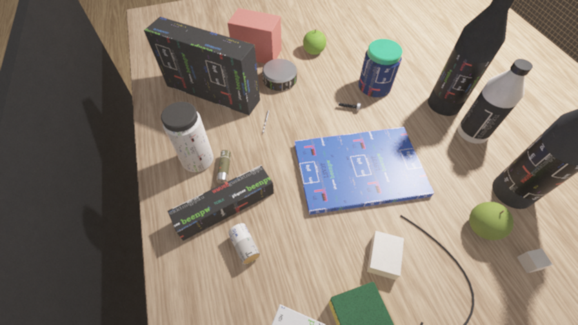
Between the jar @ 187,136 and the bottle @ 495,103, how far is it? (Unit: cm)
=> 56.7
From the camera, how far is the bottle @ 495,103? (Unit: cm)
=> 60.3
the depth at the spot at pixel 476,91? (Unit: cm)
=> 78.2
